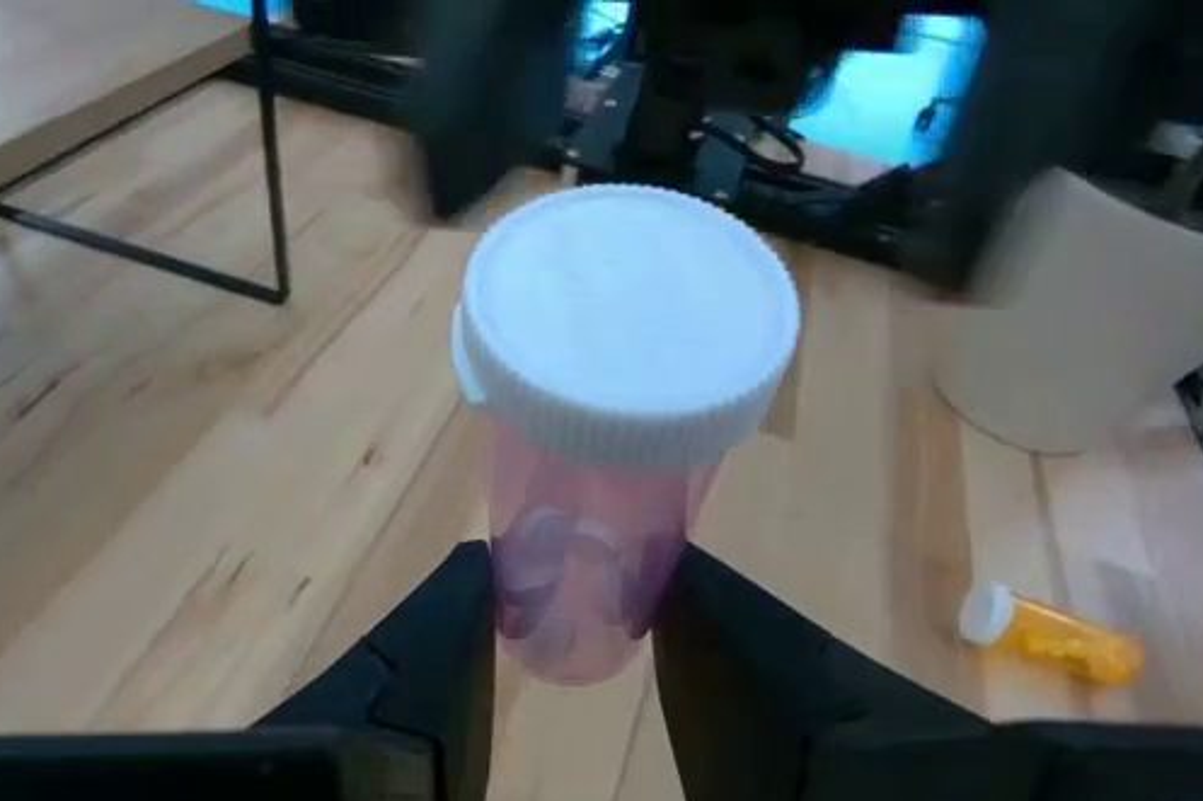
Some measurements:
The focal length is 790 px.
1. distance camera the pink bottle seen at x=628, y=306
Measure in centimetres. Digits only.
6.4
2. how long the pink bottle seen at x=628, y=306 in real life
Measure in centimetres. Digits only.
4.4
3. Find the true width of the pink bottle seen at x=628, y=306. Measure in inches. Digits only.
1.0
